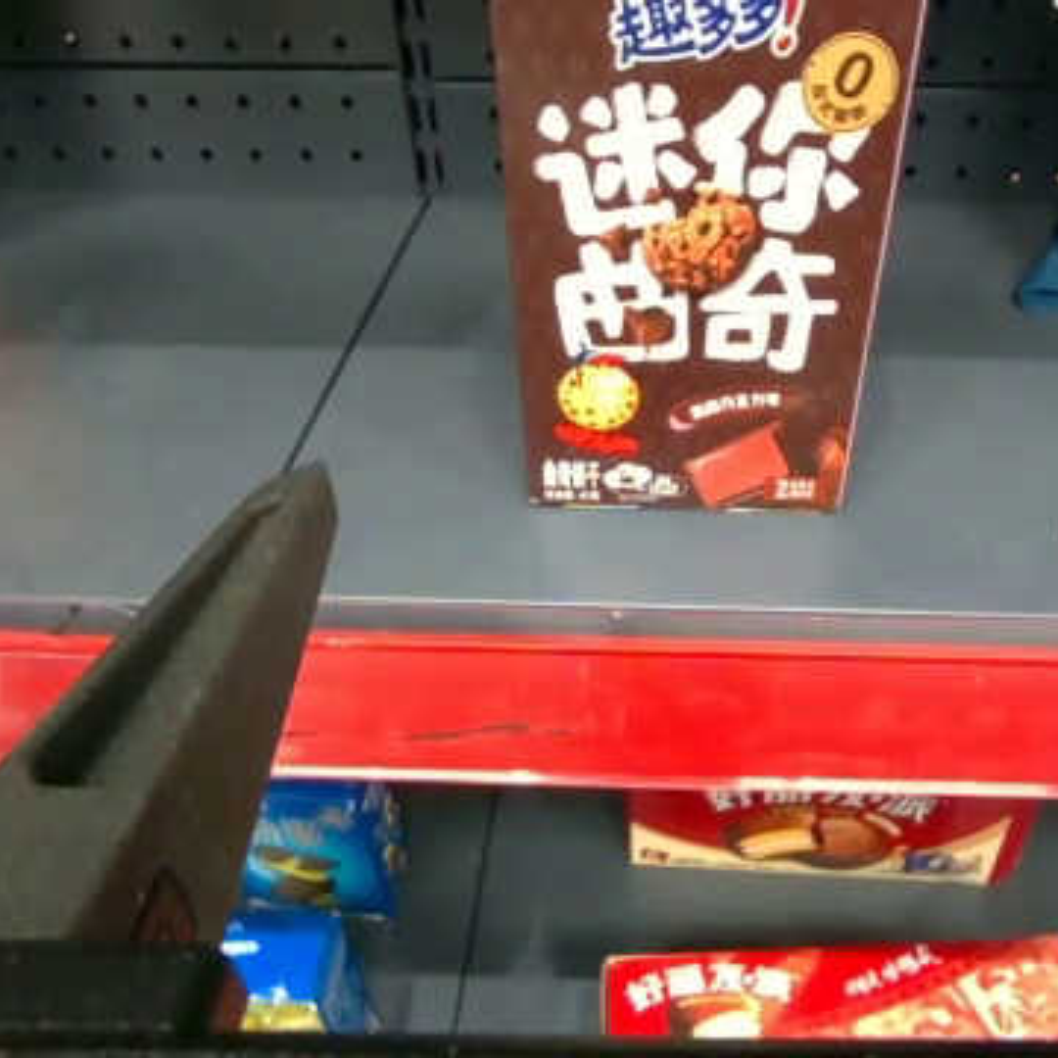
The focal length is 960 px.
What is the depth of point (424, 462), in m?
0.308
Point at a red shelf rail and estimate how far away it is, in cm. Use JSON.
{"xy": [677, 721], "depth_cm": 25.4}
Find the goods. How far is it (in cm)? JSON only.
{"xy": [780, 839], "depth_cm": 61.8}
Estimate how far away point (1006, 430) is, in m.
0.323
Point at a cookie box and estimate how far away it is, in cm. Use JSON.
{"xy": [692, 263], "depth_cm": 24.7}
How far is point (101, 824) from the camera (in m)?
0.071
